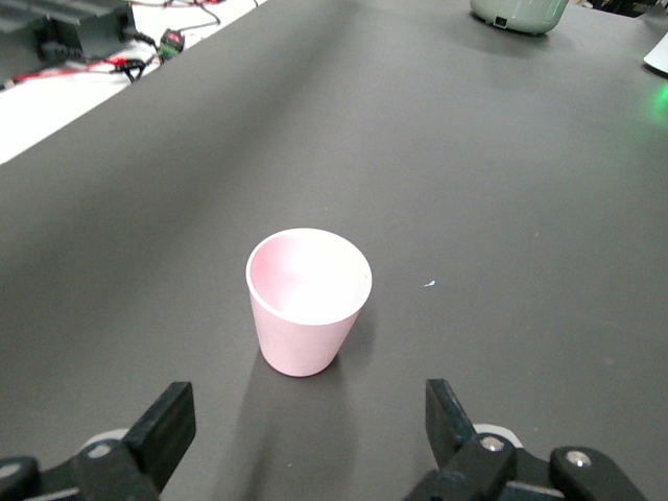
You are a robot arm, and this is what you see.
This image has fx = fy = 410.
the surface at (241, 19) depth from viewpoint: 79cm
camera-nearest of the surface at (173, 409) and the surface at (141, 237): the surface at (173, 409)
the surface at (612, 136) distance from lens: 66cm
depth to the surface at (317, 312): 29cm
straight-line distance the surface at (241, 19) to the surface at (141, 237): 63cm
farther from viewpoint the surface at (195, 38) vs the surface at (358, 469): the surface at (195, 38)
